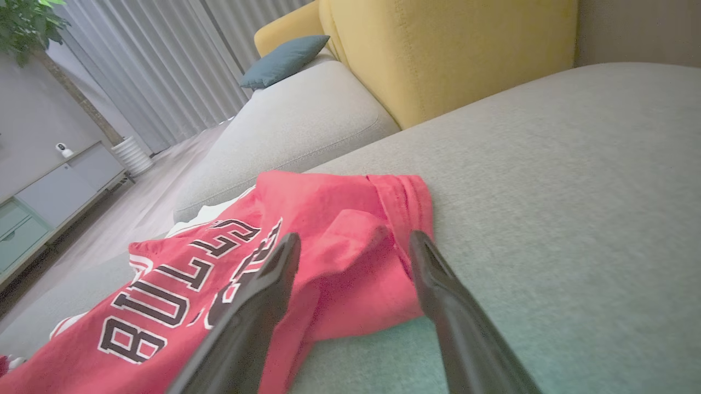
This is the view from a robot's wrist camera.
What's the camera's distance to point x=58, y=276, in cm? roughly 157.8 centimetres
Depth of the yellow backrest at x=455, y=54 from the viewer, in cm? roughly 41.9 centimetres
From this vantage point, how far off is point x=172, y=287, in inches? roughly 8.8 inches
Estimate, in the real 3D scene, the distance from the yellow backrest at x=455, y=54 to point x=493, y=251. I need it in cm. roughly 38.4 centimetres
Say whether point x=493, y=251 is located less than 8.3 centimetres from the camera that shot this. no
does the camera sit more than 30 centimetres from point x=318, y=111 yes
